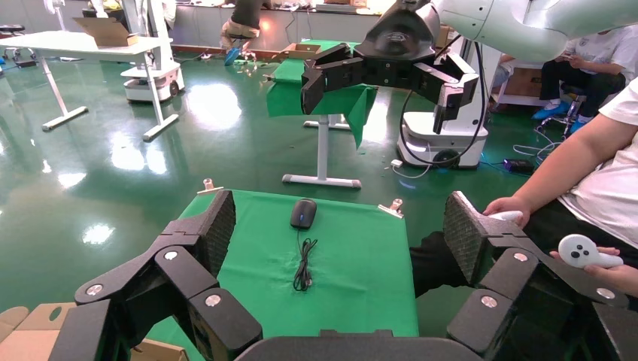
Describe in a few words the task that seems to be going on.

Teleoperating a robot to handle a mouse

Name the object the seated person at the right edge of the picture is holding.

It is a pair of white handheld controllers.

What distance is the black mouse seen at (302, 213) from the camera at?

roughly 89 cm

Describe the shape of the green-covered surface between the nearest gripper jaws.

It is flat and roughly rectangular.

